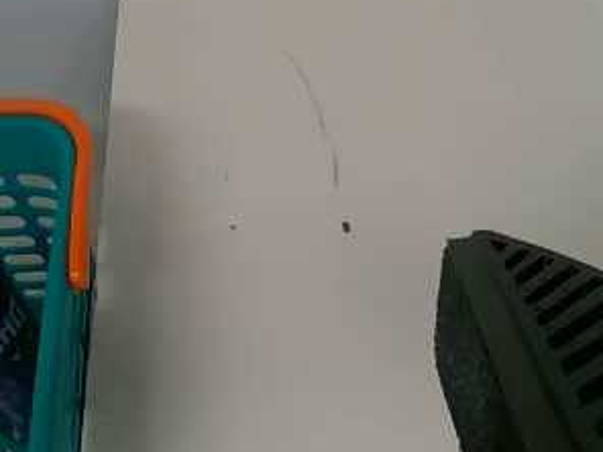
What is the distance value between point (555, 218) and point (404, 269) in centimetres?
8.2

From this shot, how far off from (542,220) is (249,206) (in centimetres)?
14.9

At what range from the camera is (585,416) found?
3.33 inches

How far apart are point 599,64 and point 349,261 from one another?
194 mm

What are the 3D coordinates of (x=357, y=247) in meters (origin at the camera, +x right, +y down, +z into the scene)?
(0.028, 0.010, 0.403)

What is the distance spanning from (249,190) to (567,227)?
0.163m

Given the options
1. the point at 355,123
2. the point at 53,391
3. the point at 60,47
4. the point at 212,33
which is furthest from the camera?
the point at 60,47

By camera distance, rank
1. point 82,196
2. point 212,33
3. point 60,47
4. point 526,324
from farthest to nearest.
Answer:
point 60,47, point 212,33, point 82,196, point 526,324

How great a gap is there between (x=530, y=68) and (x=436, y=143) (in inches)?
3.10

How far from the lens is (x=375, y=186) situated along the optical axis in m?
0.422

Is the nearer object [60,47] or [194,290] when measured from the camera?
[194,290]

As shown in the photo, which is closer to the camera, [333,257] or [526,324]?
[526,324]

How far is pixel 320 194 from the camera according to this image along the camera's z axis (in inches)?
16.59

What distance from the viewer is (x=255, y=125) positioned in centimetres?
44.8

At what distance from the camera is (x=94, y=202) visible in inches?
17.24

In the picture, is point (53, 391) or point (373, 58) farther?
point (373, 58)

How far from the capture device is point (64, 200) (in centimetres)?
34.9

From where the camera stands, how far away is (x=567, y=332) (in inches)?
3.85

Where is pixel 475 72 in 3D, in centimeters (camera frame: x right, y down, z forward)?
(10.0, -8.9, 46.2)

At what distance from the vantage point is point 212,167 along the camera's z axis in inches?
17.08

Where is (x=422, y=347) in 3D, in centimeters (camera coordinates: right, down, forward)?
(5.5, 5.5, 37.3)

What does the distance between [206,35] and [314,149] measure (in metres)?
0.113

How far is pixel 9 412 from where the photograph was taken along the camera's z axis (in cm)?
45.1
